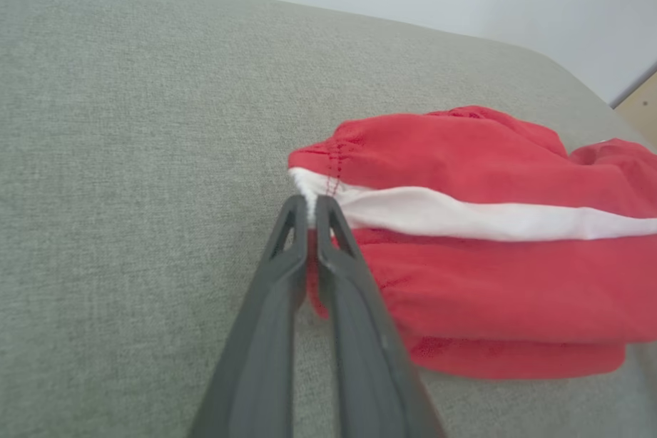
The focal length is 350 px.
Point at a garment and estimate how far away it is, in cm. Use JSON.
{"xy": [481, 245], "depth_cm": 14.6}
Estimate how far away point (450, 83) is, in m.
0.325
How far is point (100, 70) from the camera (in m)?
0.187
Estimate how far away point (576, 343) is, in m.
0.145
